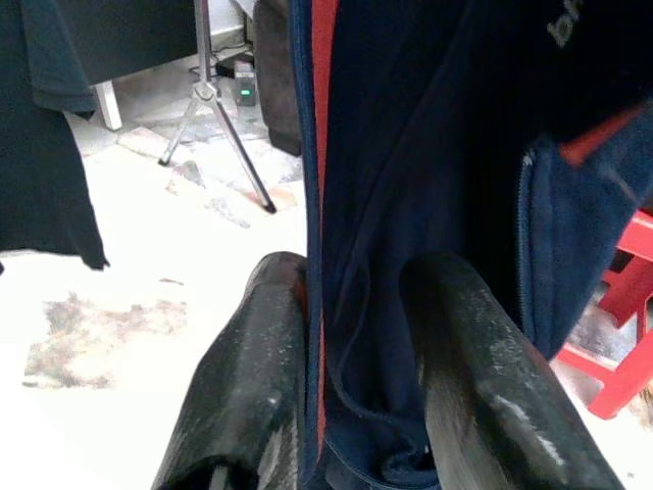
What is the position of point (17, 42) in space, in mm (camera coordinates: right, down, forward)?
(-404, -260, 529)

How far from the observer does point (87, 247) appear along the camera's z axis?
79.2 centimetres

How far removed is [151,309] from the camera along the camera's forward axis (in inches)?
36.90

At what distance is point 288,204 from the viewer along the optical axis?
126.6 centimetres

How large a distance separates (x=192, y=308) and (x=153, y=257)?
0.199m

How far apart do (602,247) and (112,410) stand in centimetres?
88.5

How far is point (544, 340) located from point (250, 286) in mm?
72

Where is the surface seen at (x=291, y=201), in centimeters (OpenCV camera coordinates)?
(-11.9, -12.9, 128.0)

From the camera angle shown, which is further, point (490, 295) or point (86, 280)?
point (86, 280)

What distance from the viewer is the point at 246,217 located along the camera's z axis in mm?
1199

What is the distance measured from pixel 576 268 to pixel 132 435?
2.782 ft

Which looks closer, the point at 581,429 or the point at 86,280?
the point at 581,429

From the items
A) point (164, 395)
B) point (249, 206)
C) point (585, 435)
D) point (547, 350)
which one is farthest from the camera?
point (249, 206)

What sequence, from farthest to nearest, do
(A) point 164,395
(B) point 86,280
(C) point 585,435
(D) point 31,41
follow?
(B) point 86,280, (A) point 164,395, (D) point 31,41, (C) point 585,435

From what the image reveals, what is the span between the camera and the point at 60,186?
2.257 feet

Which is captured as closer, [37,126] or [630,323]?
[37,126]

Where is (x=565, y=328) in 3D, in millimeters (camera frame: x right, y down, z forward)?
(59, 21, 101)

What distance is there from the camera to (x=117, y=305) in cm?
93.3

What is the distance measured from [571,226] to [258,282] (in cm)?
7.6

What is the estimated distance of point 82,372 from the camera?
0.817m

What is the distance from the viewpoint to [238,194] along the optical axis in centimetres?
127.1

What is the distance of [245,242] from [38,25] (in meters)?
0.680

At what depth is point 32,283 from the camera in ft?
3.116
